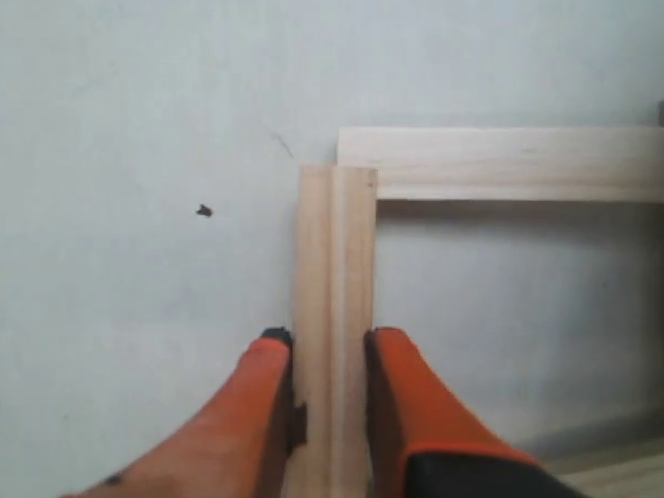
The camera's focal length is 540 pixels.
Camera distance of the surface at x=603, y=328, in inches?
5.6 inches

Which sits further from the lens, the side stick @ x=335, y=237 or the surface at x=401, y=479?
the side stick @ x=335, y=237

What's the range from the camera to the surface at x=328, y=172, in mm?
111 millimeters

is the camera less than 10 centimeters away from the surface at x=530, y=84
no

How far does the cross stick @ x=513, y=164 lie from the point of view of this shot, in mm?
123 millimeters

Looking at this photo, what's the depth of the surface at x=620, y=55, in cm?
13.5 centimeters

